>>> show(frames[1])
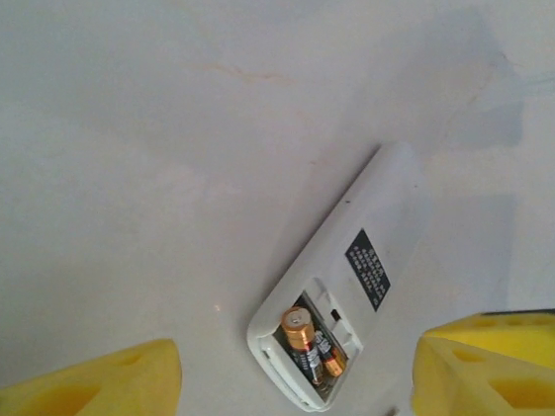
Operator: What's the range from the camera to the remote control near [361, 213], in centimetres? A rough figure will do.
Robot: Roughly 17 centimeters.
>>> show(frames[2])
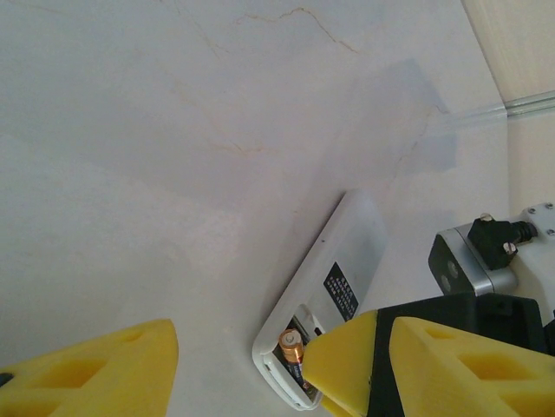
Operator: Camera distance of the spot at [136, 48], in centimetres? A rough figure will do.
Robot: Roughly 13 centimeters.
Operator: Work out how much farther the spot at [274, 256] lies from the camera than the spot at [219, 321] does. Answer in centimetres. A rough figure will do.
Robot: Roughly 3 centimeters.
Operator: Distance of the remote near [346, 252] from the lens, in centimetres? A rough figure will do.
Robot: Roughly 20 centimeters.
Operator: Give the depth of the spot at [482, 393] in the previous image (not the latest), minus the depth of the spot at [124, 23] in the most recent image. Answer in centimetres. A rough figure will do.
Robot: -7 centimeters.
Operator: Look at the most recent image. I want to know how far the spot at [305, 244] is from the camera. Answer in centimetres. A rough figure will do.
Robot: Roughly 20 centimeters.
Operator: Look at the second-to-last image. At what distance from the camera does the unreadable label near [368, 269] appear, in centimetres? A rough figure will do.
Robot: Roughly 17 centimeters.
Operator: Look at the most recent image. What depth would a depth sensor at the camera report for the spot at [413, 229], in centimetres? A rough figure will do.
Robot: Roughly 32 centimeters.
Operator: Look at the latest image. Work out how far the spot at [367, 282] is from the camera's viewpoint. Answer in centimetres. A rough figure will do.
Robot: Roughly 22 centimeters.
